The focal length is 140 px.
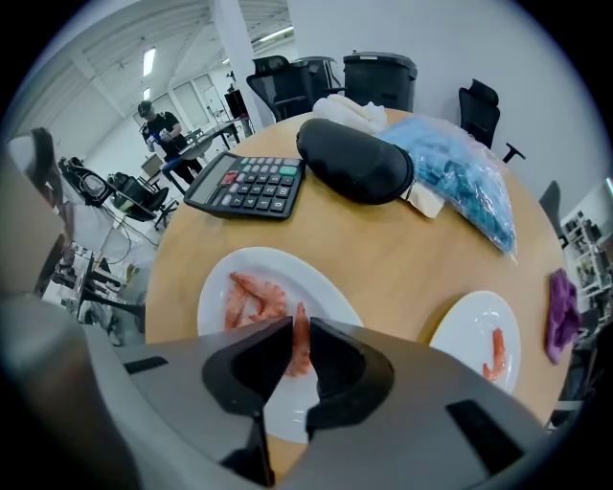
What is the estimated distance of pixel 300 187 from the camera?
186 mm

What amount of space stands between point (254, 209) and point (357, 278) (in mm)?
131

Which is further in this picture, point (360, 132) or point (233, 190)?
point (233, 190)

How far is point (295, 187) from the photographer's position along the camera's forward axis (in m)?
0.172

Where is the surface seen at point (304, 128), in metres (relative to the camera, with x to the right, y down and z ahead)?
(0.001, -0.155, 0.159)

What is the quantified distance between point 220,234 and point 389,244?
0.196m

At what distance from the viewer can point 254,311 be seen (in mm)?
114

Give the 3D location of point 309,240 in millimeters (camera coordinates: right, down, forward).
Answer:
(7, -6, 147)

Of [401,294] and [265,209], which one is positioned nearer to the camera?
[401,294]

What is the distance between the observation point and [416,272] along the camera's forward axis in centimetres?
11.4

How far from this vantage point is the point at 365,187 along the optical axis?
0.120m

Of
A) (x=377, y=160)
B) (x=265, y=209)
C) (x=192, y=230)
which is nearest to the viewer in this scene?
(x=377, y=160)

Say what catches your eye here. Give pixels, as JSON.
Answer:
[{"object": "half-hidden shrimp", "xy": [301, 356]}]

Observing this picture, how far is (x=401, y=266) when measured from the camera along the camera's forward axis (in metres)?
0.119

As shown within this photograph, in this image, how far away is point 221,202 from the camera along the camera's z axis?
0.532ft

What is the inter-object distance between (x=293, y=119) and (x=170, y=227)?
439mm

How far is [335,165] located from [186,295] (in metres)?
0.222

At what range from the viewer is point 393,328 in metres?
0.098
